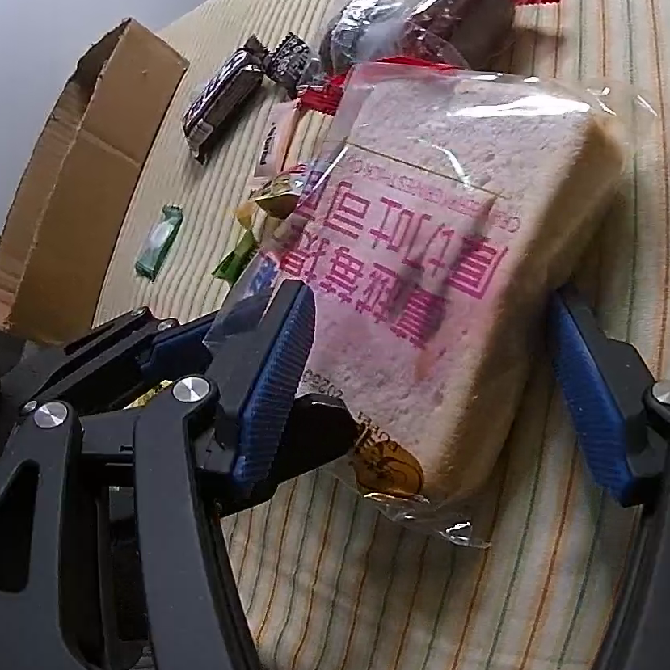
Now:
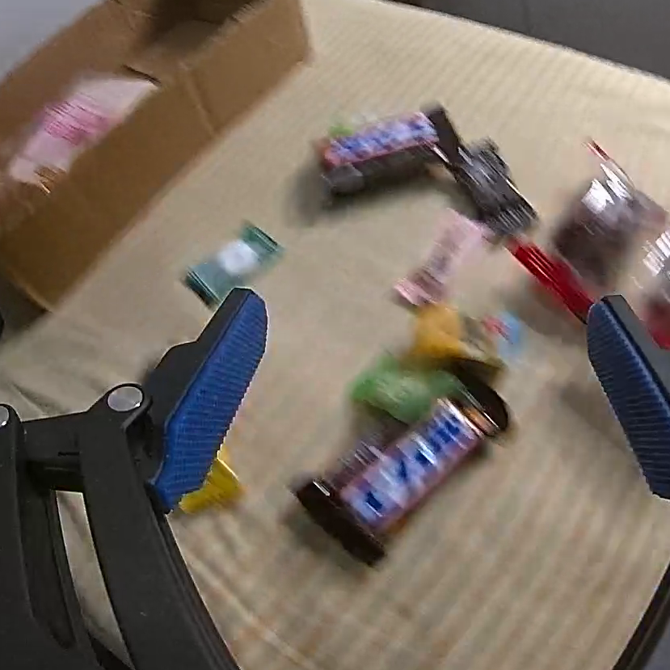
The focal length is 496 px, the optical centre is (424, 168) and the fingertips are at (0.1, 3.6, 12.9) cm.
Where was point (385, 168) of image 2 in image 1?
[226, 106]
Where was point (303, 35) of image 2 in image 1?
[171, 52]
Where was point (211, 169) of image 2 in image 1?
[144, 187]
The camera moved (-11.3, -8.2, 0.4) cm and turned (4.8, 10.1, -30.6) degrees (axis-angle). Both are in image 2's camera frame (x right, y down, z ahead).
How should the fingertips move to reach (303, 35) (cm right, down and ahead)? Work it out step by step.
Same point in image 1: (171, 52)
Lens distortion: too large to triangulate
Estimated depth ≈ 32.6 cm
Right of the camera ≈ -8.3 cm
Down from the camera ≈ -9.2 cm
From the fingertips = (right, down, depth) − fingertips = (-8.3, -9.2, 32.6) − (0.1, 3.6, 12.9) = (-8.4, -12.8, 19.7) cm
Between the fingers? no
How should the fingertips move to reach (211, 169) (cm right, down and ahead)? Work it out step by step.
Same point in image 1: (144, 187)
Lens distortion: too large to triangulate
Estimated depth ≈ 27.6 cm
Right of the camera ≈ -12.7 cm
Down from the camera ≈ 0.1 cm
From the fingertips = (right, down, depth) − fingertips = (-12.7, 0.1, 27.6) − (0.1, 3.6, 12.9) = (-12.8, -3.5, 14.7) cm
Between the fingers? no
